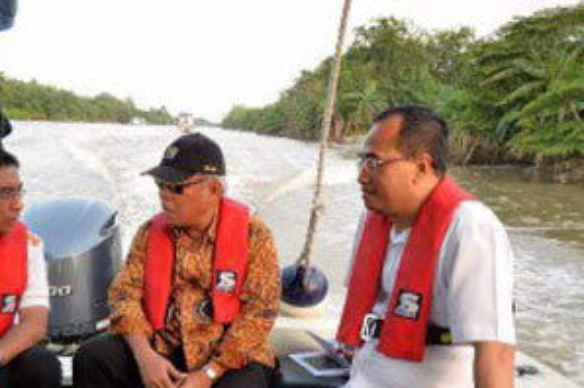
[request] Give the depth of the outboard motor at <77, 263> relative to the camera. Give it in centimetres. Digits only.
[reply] 284.0
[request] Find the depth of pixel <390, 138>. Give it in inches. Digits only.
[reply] 69.0
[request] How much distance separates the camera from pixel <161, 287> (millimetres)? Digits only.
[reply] 2254
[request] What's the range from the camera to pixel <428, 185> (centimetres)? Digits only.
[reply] 178.0
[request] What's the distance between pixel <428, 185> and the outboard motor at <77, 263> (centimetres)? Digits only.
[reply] 146.2
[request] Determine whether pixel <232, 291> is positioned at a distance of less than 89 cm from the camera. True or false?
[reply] false
